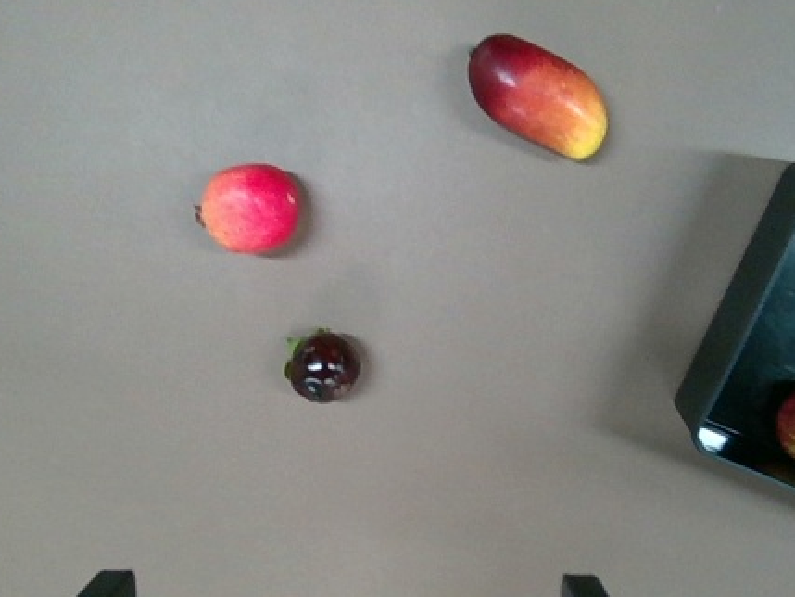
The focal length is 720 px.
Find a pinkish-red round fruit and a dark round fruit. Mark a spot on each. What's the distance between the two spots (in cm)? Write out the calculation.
Pinkish-red round fruit: at (249, 210), depth ≈ 56.7 cm
Dark round fruit: at (323, 368), depth ≈ 59.9 cm
Difference in the image plane ≈ 13.7 cm
Depth difference = 59.9 − 56.7 = 3.2 cm
Distance = √(difference in the image plane² + depth difference²) = √(13.7² + 3.2²) = 14.1 cm
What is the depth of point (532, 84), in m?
0.534
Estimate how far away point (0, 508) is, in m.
0.713
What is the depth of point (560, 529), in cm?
64.2
